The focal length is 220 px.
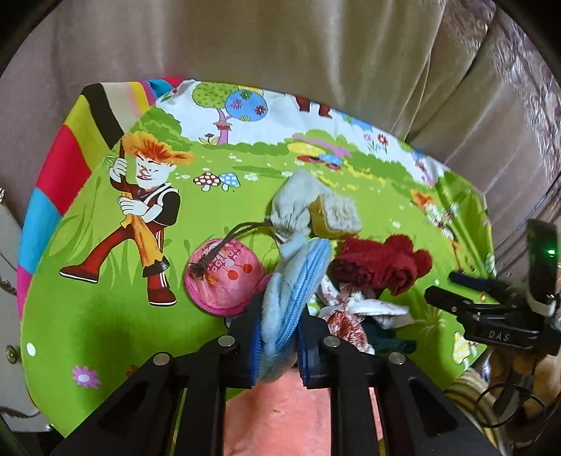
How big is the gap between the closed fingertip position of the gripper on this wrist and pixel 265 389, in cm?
7.7

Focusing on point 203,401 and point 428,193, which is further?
point 428,193

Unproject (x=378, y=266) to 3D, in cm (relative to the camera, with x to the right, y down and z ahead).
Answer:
(9.8, 2.2, 18.9)

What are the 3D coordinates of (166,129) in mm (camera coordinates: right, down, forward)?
(-197, -202, 313)

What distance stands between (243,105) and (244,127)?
0.240 ft

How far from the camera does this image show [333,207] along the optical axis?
24.7cm

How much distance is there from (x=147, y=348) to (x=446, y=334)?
0.370 metres

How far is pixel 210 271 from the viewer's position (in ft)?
0.575

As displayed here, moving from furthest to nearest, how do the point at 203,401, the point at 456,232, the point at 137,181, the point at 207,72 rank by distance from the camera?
1. the point at 456,232
2. the point at 207,72
3. the point at 137,181
4. the point at 203,401

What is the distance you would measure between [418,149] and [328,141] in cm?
37.8

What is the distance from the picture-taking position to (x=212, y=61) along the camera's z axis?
0.324 m

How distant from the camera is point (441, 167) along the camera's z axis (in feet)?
1.665

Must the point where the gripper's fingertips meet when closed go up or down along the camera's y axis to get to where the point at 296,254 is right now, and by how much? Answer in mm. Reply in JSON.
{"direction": "up", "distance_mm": 28}

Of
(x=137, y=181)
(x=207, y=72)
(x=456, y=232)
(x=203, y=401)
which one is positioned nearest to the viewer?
(x=203, y=401)

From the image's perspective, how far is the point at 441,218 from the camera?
43.3 centimetres

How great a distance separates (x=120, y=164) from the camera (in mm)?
204

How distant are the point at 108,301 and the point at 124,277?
31mm

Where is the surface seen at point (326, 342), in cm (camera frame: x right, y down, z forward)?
(1.9, 3.8, 7.5)

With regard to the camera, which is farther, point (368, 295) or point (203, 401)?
point (368, 295)

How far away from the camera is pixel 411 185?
48.6cm

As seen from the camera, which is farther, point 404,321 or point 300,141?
point 300,141

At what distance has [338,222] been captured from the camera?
0.802ft

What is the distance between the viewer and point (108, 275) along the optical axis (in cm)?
15.5

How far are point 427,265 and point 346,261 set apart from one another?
113 millimetres

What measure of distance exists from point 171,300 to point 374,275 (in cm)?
18.5

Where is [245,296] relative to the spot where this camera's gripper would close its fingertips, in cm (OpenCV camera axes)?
(-2.6, 1.1, 4.9)

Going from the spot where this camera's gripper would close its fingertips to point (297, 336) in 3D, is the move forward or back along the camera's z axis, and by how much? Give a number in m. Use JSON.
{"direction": "back", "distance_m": 0.046}
